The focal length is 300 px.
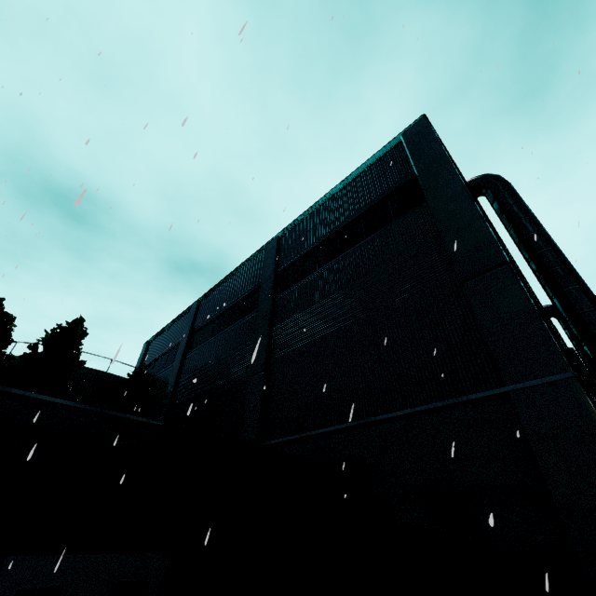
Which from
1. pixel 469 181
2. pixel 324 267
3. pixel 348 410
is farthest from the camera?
pixel 469 181

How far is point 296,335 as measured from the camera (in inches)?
423

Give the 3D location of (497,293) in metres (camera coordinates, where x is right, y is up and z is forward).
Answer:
(4.11, 0.09, 6.14)

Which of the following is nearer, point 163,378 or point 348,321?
point 348,321

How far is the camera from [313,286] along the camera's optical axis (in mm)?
11398

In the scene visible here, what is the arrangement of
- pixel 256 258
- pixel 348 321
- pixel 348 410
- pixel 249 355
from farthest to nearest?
pixel 256 258
pixel 249 355
pixel 348 321
pixel 348 410

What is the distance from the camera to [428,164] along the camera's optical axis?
9.47m

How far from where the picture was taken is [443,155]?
9.15 m

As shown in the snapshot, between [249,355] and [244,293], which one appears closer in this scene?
[249,355]

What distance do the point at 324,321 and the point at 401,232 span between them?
12.3 ft

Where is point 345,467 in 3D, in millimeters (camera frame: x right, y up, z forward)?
(1115, -4030, 7066)

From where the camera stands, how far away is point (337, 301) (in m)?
9.98

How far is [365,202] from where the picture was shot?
11.4 metres

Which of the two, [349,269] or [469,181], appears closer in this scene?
[349,269]

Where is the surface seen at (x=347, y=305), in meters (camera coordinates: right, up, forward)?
(1.59, -0.25, 9.52)

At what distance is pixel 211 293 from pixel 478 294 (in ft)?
52.3

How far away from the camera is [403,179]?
34.1ft

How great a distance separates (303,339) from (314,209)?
268 inches

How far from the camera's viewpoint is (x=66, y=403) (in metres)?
6.39

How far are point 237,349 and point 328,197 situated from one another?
317 inches

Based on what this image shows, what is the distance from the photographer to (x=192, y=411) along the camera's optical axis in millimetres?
13906

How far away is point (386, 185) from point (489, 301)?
6387mm

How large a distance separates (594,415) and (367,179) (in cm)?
1021
